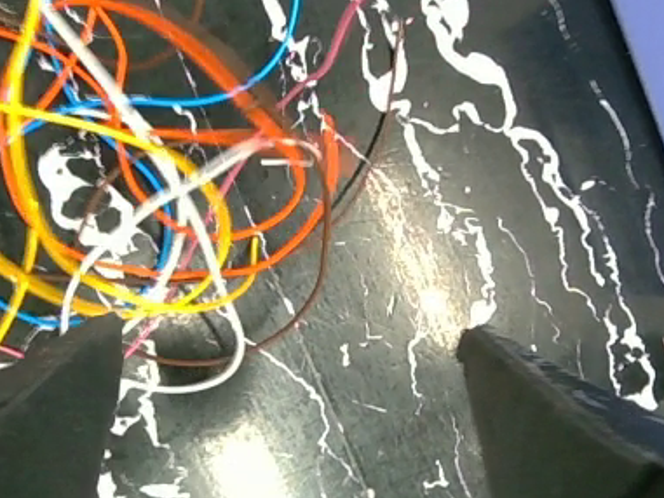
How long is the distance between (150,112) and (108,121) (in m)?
0.01

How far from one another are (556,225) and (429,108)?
0.255 ft

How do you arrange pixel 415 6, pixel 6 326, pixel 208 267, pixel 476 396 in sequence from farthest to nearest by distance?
pixel 415 6 → pixel 208 267 → pixel 6 326 → pixel 476 396

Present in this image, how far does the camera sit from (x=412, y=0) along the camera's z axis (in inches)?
11.29

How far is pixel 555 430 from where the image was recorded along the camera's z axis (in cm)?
10.0

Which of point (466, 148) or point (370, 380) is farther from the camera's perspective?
point (466, 148)

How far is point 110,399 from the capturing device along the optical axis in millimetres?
135

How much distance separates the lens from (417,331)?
27.5 cm

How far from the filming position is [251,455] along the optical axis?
248 millimetres

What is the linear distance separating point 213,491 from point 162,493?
0.059 feet

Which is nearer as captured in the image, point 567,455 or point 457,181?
point 567,455

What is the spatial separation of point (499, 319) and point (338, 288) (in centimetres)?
7.4

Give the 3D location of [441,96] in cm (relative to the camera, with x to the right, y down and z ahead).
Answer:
(4.6, -6.4, 28.8)

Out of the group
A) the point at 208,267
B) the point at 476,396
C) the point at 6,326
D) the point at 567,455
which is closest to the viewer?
the point at 567,455

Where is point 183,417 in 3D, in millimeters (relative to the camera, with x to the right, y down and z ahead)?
(-53, 60, 240)

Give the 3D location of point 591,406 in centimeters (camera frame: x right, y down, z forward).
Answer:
(3.7, 2.3, 9.9)

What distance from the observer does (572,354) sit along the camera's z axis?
301 millimetres

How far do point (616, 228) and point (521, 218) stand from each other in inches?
2.01

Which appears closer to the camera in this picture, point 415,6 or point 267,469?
point 267,469

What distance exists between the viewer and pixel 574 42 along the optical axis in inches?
12.41

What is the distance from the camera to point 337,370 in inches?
10.31

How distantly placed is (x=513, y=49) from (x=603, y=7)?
0.06 meters

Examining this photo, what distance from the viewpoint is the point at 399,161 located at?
0.28 m
